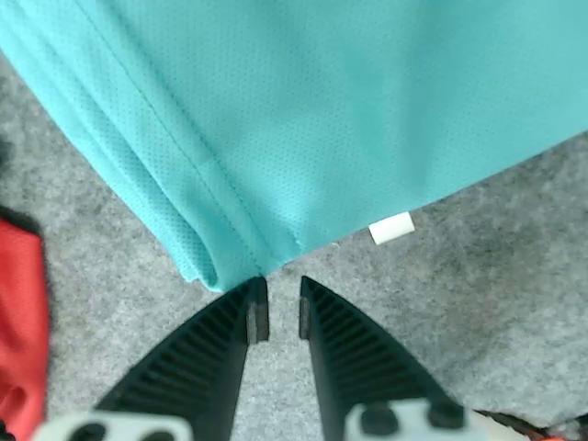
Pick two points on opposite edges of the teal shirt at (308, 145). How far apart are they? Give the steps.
Real span ~ 14.0 cm
Endpoints: (74, 145), (553, 145)
Apparent span = 553 - 74 = 479 px
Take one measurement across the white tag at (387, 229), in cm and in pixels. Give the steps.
Real span ~ 1.4 cm
Endpoints: (371, 236), (412, 220)
Apparent span = sqrt((412 - 371)**2 + (236 - 220)**2) = 44 px
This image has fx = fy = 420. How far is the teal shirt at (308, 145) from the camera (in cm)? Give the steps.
Depth = focal length * real span / apparent span = 420 * 14.0 / 479 = 12.3 cm
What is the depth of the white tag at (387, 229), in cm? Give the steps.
Depth = focal length * real span / apparent span = 420 * 1.4 / 44 = 13.4 cm
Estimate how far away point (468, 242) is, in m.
0.148
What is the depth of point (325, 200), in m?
0.133
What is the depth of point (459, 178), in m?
0.131
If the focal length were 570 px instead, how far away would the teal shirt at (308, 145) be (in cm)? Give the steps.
Depth = focal length * real span / apparent span = 570 * 14.0 / 479 = 16.7 cm
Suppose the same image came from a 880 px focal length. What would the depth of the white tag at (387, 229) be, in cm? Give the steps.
Depth = focal length * real span / apparent span = 880 * 1.4 / 44 = 28.0 cm
